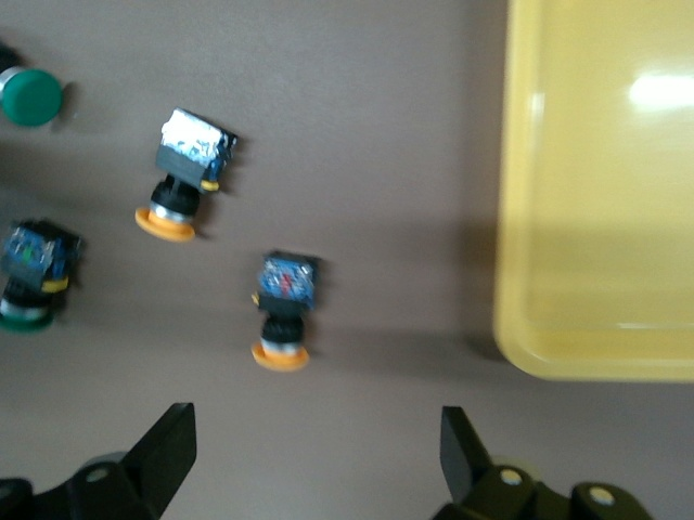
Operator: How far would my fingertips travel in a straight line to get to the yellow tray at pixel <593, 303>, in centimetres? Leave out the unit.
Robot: 21.7
